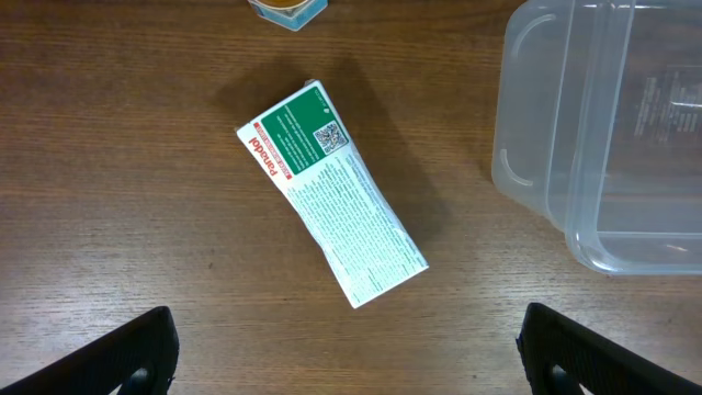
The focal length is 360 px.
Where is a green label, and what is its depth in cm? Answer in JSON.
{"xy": [303, 127], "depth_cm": 18.5}
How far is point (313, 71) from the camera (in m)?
0.21
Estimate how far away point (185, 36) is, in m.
0.20
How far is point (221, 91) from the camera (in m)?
0.21
